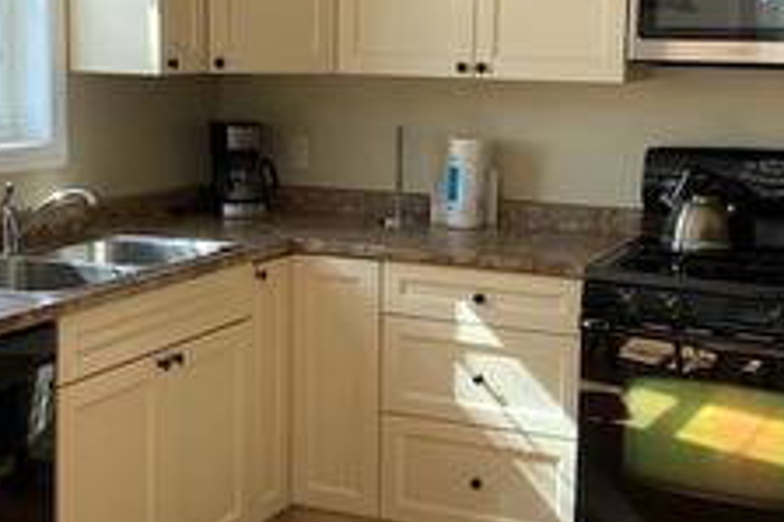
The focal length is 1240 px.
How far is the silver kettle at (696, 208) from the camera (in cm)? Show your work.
Edge pixels: (689, 170), (689, 255)
True span ≈ 24.0 cm
Apparent span = 255 - 170 = 85 px
Depth = focal length × true span / apparent span = 1240 × 24.0 / 85 = 350.1 cm
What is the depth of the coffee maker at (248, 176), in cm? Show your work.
Edge pixels: (241, 119), (247, 220)
True span ≈ 33.9 cm
Apparent span = √((247 - 241)² + (220 - 119)²) = 101 px
Depth = focal length × true span / apparent span = 1240 × 33.9 / 101 = 416.2 cm
